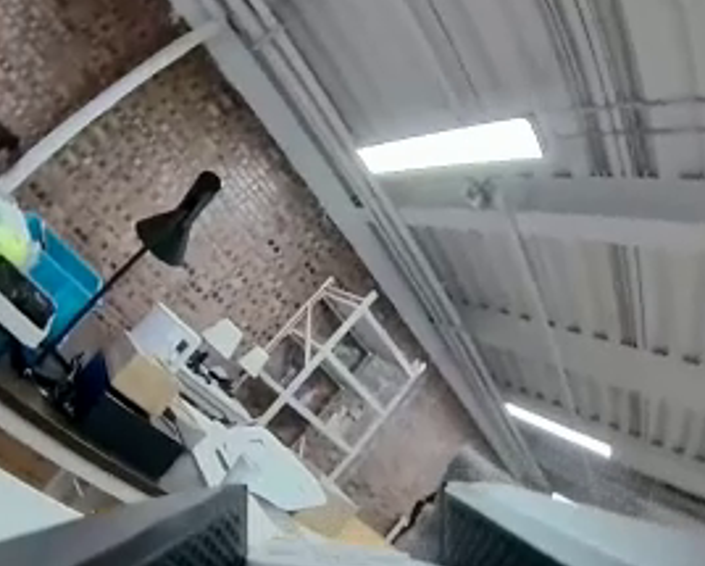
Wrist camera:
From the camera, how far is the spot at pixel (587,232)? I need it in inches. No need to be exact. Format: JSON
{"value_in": 77}
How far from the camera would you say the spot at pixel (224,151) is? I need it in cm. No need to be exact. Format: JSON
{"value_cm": 269}
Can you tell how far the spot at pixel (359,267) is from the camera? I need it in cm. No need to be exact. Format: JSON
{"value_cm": 351}
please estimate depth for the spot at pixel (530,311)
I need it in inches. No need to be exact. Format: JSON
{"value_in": 135}
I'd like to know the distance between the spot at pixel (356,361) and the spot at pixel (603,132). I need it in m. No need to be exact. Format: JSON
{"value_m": 2.66}
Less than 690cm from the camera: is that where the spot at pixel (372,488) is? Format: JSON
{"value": true}
